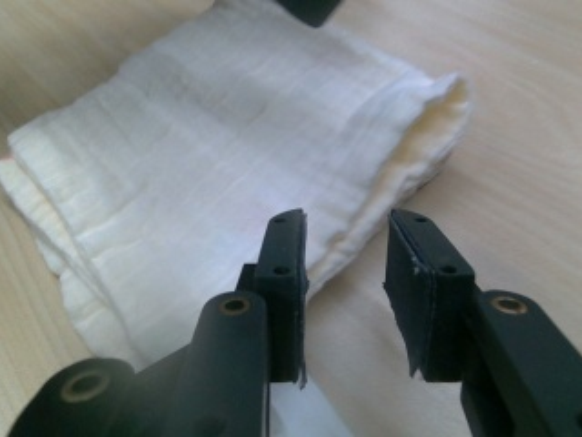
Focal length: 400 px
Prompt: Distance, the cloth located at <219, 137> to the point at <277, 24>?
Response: Somewhere around 6 cm.

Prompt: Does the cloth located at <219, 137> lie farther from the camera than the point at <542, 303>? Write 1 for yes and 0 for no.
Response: 1

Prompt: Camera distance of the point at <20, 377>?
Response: Estimated at 13 cm.

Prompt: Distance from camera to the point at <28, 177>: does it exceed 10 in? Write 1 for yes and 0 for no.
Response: 0

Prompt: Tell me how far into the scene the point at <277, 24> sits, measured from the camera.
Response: Roughly 17 cm from the viewpoint.

